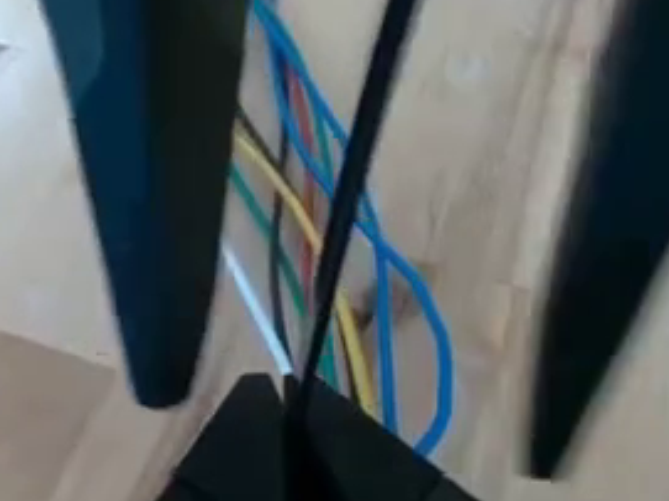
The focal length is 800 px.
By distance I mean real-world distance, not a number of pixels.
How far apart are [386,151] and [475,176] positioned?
2.6 centimetres

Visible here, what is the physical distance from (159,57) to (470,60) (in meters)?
0.200

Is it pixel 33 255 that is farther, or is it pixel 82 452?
pixel 33 255

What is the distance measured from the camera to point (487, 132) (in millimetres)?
248

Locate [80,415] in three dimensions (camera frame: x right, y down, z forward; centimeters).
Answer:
(-5.7, 3.7, 17.2)

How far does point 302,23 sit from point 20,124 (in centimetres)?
10.3

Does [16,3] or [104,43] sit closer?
[104,43]

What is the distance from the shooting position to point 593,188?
7.8cm

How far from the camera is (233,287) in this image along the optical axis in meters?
0.199

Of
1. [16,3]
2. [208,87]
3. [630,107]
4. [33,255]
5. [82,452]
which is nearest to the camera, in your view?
[630,107]

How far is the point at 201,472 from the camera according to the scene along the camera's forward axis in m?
0.073

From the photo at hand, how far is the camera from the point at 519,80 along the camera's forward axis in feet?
0.872

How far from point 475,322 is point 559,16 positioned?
0.460 feet

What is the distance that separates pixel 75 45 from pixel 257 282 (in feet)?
0.392

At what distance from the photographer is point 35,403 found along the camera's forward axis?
172 mm

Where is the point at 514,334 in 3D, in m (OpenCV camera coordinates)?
(0.042, 0.020, 0.198)

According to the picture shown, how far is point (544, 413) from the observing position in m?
0.084

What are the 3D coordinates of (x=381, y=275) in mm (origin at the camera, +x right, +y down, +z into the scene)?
(11, 6, 207)

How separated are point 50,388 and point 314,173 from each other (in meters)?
0.096

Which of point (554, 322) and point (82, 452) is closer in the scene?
point (554, 322)

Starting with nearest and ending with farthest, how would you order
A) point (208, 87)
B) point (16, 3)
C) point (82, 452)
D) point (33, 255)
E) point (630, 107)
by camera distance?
point (630, 107) < point (208, 87) < point (82, 452) < point (33, 255) < point (16, 3)

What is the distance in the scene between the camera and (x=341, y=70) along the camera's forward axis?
0.864 feet

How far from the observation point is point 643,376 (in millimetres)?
194
